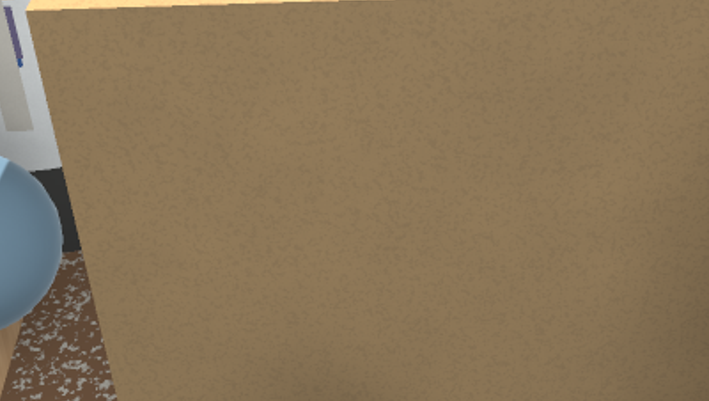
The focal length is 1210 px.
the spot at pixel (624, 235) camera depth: 0.319m
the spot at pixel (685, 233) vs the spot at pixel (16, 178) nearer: The spot at pixel (685, 233)
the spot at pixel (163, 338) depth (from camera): 0.344m
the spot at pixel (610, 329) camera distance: 0.339m
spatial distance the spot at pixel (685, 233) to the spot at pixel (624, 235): 0.016m
